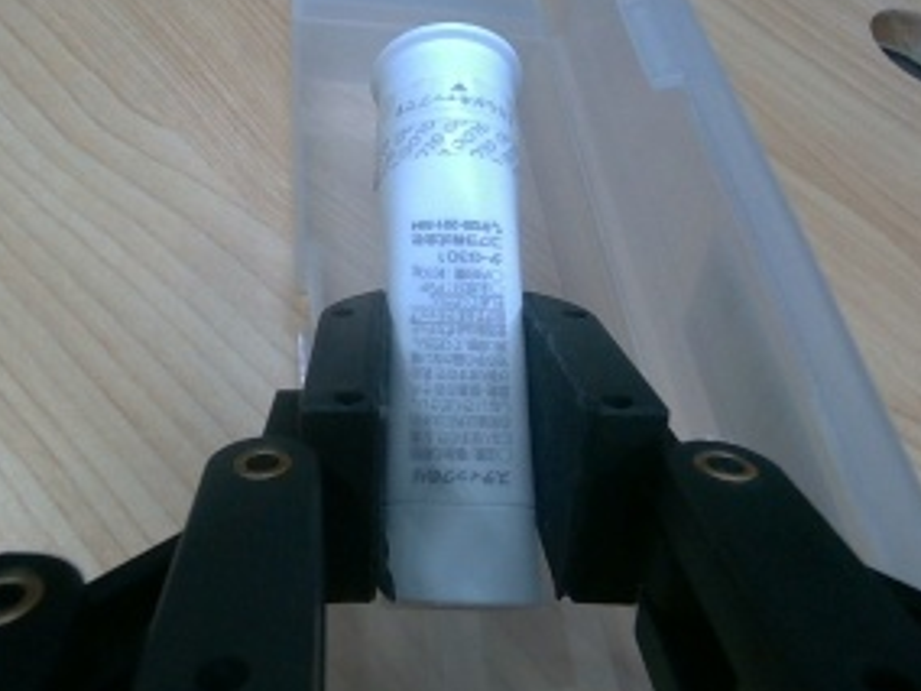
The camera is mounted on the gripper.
Side to side, the width of the white tube is about 0.02 metres.
